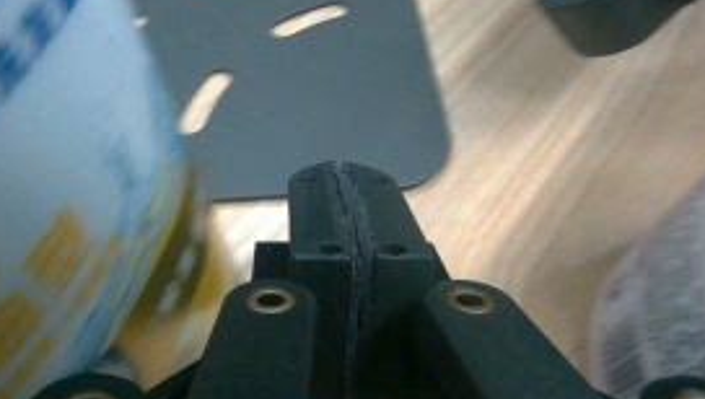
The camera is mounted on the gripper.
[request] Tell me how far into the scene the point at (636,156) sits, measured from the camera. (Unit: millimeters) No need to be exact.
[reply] 158 mm
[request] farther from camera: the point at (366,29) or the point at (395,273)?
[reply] The point at (366,29)
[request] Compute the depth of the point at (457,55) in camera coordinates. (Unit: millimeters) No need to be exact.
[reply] 176 mm
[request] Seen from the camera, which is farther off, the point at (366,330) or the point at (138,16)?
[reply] The point at (138,16)
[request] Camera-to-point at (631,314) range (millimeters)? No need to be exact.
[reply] 108 mm
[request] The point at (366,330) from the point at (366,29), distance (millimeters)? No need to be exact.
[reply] 125 mm
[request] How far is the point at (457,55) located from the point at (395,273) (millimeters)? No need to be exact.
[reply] 116 mm
